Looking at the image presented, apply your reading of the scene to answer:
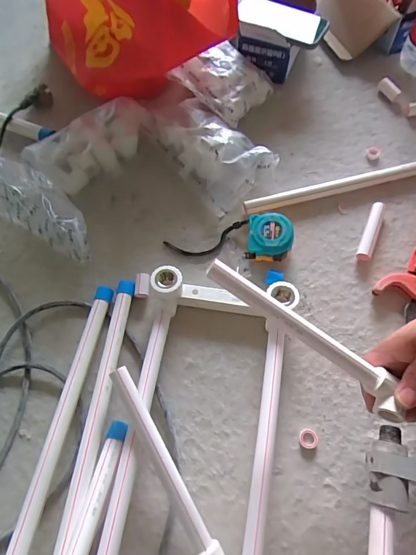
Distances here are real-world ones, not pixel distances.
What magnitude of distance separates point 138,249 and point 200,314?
13.9cm

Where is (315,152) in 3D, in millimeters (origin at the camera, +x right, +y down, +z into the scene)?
(179, -208, 634)

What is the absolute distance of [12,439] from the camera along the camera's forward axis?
0.461 meters

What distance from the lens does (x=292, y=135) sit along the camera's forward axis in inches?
25.77

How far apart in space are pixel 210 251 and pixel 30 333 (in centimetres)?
27.2

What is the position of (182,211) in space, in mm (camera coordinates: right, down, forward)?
(-40, -103, 592)

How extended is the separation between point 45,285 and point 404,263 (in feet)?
1.692

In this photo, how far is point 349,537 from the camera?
1.331 ft

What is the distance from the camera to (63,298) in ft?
1.747

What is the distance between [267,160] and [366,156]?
177 mm

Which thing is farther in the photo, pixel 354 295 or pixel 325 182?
pixel 325 182

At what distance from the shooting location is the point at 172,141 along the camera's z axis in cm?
61.3

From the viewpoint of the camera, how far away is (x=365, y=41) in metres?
0.704

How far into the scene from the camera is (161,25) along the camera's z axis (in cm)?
54.8

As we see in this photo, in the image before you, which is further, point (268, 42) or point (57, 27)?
point (57, 27)

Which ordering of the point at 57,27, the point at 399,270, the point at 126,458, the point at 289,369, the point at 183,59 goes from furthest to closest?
the point at 57,27
the point at 183,59
the point at 399,270
the point at 289,369
the point at 126,458

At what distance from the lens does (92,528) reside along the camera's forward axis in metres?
0.372

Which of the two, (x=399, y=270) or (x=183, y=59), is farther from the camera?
(x=183, y=59)

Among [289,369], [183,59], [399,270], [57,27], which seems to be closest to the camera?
[289,369]

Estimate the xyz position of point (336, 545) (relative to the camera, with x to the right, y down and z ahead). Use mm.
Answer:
(137, 286, 404)

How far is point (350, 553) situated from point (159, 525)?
20.5 cm

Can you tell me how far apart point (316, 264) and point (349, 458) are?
25.3 centimetres

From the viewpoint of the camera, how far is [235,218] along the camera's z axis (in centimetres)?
57.7
